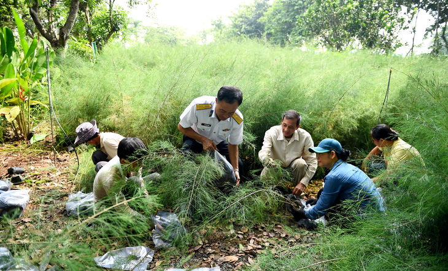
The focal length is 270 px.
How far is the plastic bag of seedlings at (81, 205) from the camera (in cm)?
253.1
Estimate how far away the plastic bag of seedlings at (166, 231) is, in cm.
216.2
